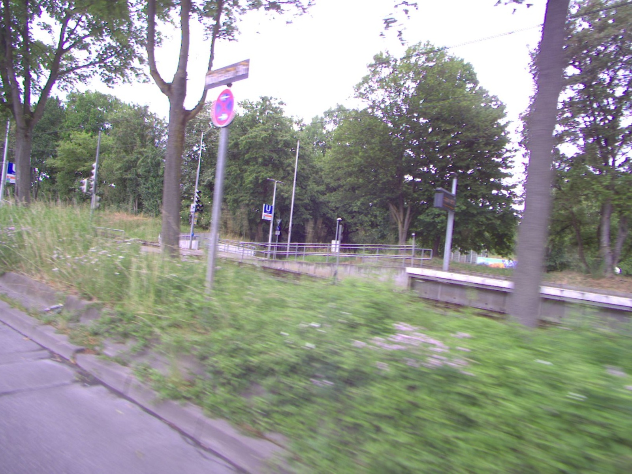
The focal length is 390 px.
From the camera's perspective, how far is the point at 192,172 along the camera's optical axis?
35.7 meters

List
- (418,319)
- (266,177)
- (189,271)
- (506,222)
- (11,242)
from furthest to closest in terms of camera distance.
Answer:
1. (266,177)
2. (506,222)
3. (11,242)
4. (189,271)
5. (418,319)

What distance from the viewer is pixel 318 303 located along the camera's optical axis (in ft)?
14.8

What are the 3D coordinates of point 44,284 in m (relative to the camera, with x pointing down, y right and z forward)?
(0.66, -3.85, 5.59)

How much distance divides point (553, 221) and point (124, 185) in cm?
4239

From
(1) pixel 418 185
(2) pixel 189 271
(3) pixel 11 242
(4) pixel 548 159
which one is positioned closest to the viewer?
(4) pixel 548 159

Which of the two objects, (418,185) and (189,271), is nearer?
(189,271)

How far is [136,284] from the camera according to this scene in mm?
4718

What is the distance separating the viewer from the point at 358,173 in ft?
73.9

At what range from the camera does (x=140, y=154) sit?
35622 mm

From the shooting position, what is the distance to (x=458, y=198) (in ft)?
65.9

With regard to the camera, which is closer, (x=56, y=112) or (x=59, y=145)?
(x=59, y=145)

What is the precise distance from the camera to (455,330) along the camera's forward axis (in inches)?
201

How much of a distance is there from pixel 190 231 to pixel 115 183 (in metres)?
18.3

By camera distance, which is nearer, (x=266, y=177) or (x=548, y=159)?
(x=548, y=159)

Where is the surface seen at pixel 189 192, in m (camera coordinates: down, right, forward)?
(-3.65, -10.97, 34.14)

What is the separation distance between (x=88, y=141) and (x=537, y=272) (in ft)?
175

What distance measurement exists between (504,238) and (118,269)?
76.4 ft

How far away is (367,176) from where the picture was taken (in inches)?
808

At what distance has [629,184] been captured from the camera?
1456 centimetres

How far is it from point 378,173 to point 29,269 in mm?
19277

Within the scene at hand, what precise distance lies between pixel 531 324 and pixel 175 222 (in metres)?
6.24

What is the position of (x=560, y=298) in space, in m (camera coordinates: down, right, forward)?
(1.93, 8.01, 12.57)
